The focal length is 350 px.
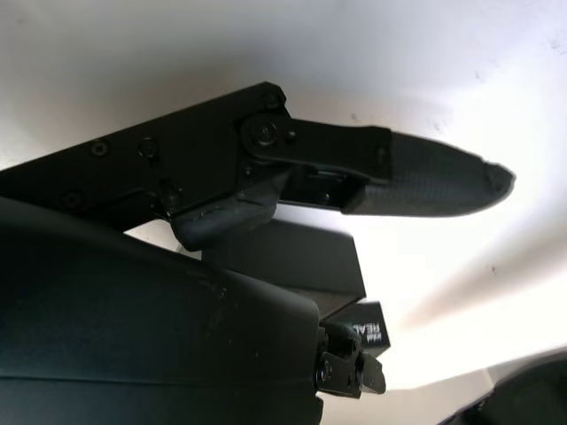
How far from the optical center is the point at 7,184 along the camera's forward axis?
66 mm

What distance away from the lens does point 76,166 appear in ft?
0.23

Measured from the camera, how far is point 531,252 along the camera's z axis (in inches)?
8.40

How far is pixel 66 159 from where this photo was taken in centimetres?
6.9

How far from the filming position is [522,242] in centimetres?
20.4

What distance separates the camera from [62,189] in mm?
68
